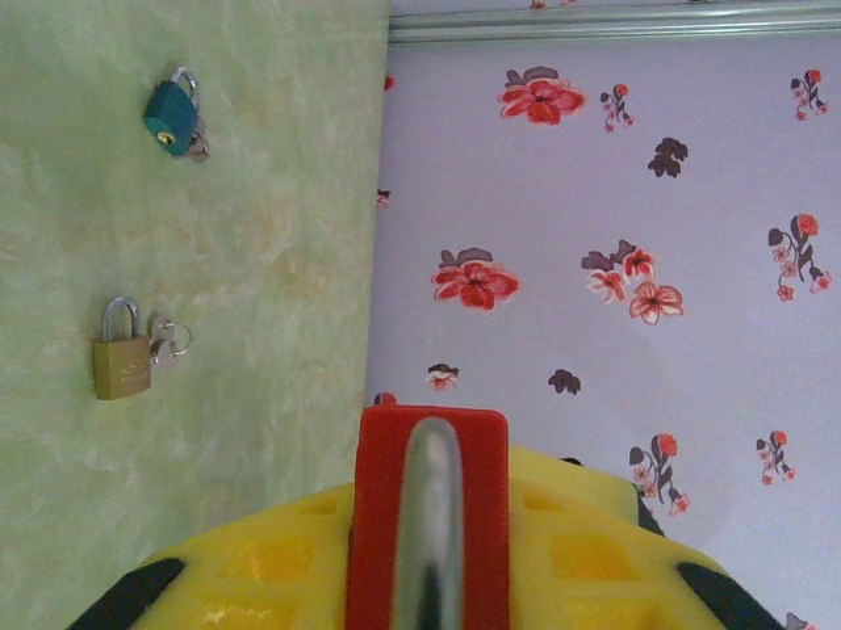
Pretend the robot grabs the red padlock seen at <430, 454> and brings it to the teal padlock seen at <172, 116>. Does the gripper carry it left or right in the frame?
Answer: left
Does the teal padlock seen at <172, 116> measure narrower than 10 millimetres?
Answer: no
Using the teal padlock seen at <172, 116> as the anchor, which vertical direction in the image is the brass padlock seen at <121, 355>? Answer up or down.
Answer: down
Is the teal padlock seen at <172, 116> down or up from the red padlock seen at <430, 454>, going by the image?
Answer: up
